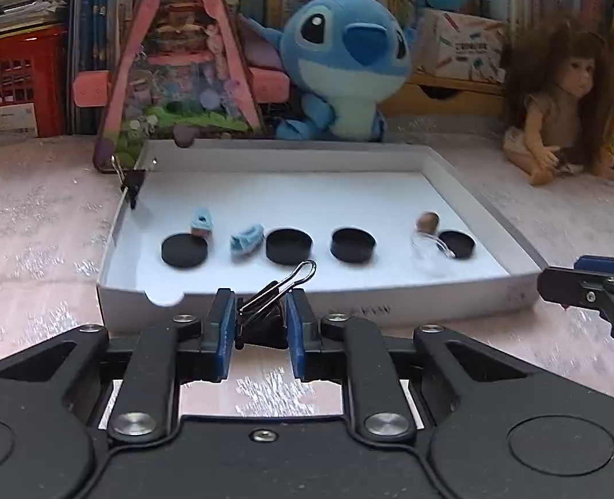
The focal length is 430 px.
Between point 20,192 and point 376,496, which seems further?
point 20,192

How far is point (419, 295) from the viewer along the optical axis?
0.837 ft

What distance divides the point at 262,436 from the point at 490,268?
313 millimetres

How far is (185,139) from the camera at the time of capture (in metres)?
0.405

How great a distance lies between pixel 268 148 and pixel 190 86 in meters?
0.100

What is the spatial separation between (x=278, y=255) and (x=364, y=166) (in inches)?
7.48

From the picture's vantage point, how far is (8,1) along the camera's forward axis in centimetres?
32.5

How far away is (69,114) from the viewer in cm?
44.5

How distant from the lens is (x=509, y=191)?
0.466 meters

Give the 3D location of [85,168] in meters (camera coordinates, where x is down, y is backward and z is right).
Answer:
(-0.078, -0.387, -0.222)

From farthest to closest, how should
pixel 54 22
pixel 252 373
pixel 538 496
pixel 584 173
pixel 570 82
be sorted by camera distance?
1. pixel 584 173
2. pixel 570 82
3. pixel 54 22
4. pixel 252 373
5. pixel 538 496

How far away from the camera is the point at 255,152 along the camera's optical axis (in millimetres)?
417

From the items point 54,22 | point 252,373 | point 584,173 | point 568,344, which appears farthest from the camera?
point 584,173

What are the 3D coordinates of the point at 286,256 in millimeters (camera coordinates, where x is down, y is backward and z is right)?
(5, -303, -15)

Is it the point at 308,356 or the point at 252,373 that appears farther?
the point at 252,373

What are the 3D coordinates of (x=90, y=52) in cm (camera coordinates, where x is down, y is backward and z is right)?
(-22.5, -41.7, -25.1)

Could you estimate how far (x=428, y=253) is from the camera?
34.1 centimetres

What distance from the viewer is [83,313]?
0.237 m

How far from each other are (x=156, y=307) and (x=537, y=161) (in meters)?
0.496

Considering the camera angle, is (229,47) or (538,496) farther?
(229,47)

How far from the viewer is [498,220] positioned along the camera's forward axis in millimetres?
344

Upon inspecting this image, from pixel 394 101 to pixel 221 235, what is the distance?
346 millimetres
